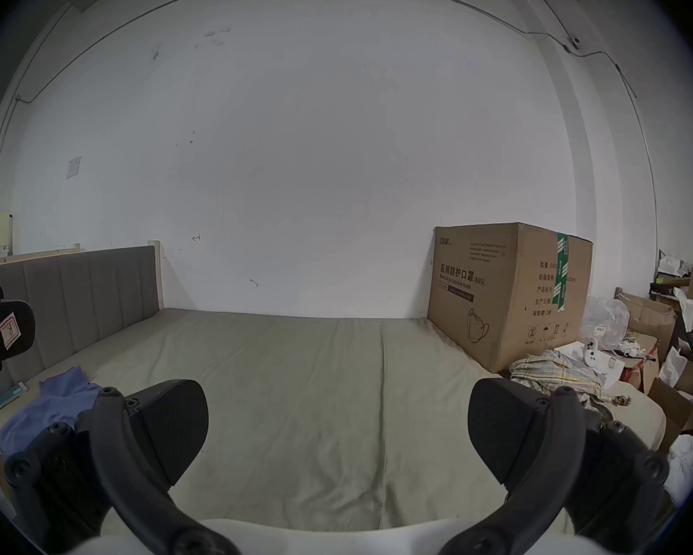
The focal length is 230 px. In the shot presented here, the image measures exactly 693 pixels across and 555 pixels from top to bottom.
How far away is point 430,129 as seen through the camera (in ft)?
3.462

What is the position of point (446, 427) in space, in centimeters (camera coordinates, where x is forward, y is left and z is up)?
(42.8, -22.8, -33.8)

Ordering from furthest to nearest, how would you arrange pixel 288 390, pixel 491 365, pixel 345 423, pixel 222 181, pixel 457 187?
pixel 457 187 → pixel 222 181 → pixel 491 365 → pixel 288 390 → pixel 345 423

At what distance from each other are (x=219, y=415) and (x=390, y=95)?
1523mm

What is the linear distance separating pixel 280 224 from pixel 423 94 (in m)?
1.086

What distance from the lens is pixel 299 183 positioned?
106.2 centimetres

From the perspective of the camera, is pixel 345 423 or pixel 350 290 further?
pixel 350 290

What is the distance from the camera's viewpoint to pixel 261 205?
106.0 centimetres

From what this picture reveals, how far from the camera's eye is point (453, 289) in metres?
0.981

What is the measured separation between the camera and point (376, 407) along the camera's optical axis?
51.1 centimetres

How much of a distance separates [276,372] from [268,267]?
0.608 meters

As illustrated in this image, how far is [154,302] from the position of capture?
3.192ft

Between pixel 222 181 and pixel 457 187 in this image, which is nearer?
pixel 222 181

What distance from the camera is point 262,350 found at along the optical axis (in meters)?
0.759

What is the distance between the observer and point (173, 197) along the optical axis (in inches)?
39.08

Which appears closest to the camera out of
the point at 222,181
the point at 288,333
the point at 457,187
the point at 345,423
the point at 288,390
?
the point at 345,423

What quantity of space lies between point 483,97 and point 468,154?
0.464m

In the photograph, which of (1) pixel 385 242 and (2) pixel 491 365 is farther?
(1) pixel 385 242

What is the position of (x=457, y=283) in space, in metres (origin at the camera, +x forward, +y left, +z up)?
(0.943, -0.483, -0.025)

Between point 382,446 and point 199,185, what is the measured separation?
1.321 m

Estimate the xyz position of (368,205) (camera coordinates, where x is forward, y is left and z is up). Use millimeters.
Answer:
(1114, -112, 355)

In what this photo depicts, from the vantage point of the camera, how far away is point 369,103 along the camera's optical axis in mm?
1011

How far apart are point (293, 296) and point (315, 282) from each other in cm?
12.9
